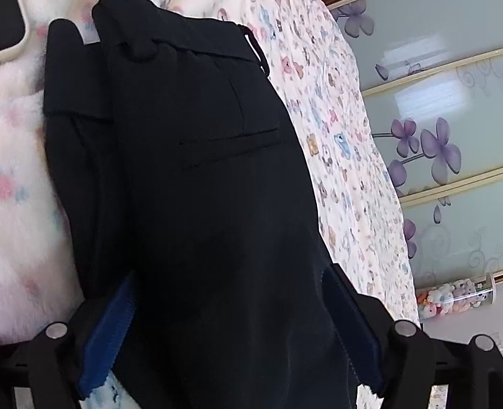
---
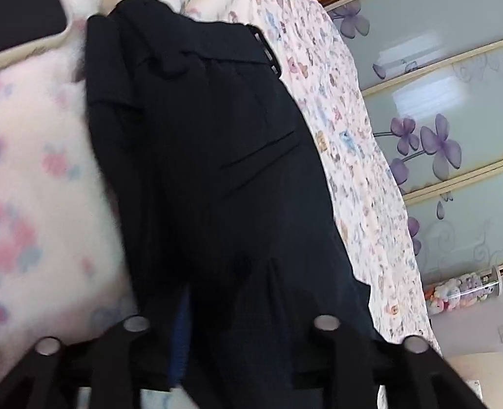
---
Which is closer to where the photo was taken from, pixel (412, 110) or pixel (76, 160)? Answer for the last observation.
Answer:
Pixel (76, 160).
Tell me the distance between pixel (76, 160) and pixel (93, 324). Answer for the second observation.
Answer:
54 millimetres.
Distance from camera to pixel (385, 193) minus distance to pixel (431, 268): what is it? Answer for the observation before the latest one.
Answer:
-978 millimetres.
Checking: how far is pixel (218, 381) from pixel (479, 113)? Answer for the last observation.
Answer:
2404 millimetres.
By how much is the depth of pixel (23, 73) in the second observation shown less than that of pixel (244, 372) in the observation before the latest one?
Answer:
48 millimetres.
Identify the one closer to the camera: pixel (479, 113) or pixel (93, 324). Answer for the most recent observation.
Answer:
Pixel (93, 324).
